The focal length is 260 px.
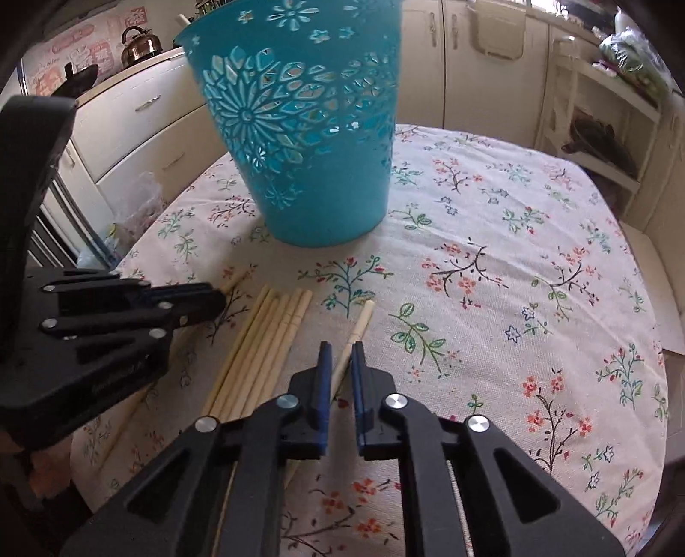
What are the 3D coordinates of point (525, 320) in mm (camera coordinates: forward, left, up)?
(125, -106, -20)

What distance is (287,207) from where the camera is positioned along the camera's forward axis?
153 millimetres

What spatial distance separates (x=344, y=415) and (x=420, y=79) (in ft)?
3.407

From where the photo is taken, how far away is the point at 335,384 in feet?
0.393

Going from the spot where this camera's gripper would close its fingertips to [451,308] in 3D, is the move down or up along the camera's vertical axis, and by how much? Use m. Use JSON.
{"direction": "up", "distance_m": 0.024}

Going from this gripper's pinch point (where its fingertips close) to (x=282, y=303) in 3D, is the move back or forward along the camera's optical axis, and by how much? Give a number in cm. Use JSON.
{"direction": "forward", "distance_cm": 2.5}

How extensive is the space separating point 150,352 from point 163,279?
0.434 feet

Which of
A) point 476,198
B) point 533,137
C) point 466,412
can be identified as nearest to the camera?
point 466,412

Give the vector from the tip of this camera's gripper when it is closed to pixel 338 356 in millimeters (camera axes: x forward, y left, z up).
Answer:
(1, 3, 1)

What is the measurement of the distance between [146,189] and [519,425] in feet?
3.456

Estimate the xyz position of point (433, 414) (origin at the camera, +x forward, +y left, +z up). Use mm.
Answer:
(71, -28, -39)

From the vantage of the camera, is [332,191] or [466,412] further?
[332,191]

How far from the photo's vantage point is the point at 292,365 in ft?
0.428

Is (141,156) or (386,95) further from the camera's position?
(141,156)

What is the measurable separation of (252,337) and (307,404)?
0.074 m

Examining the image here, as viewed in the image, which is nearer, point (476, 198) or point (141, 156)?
point (476, 198)

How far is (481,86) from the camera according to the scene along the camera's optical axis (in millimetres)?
618

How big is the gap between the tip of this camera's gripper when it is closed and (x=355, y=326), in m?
0.020

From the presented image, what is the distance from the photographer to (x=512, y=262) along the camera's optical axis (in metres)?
0.151

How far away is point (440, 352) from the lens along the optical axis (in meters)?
0.124

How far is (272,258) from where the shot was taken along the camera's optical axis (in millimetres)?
180

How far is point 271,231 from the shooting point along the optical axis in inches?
7.47

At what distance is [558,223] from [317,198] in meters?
0.203

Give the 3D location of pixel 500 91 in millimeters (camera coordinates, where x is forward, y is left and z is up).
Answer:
(593, -549, 679)

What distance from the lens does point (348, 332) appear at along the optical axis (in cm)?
13.8

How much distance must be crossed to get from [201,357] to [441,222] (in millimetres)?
187

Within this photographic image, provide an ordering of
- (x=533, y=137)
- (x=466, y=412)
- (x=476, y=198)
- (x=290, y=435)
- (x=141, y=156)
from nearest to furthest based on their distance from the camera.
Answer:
(x=290, y=435) → (x=466, y=412) → (x=476, y=198) → (x=533, y=137) → (x=141, y=156)
